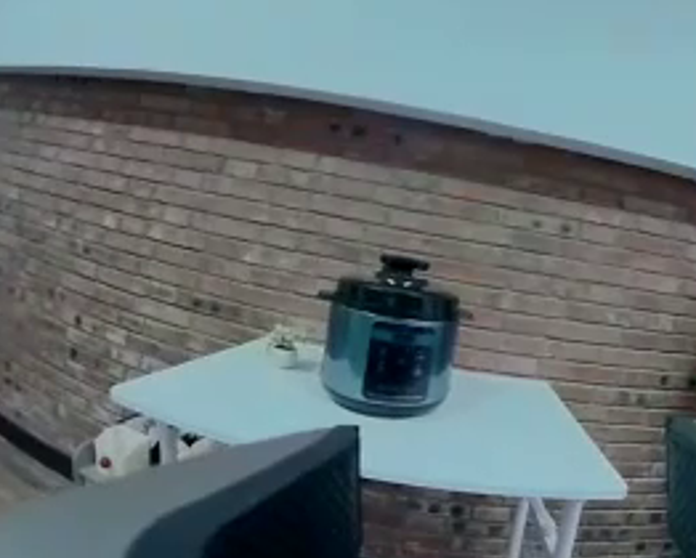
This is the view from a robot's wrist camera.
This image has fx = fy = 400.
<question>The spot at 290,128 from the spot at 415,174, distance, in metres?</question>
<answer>0.412 meters</answer>
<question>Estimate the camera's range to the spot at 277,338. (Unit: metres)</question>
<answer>0.943 meters</answer>
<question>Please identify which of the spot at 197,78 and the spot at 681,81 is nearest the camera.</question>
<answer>the spot at 681,81</answer>
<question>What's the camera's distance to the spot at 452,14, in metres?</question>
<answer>0.961 meters</answer>
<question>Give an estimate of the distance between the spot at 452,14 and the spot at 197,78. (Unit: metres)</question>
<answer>0.779 meters</answer>
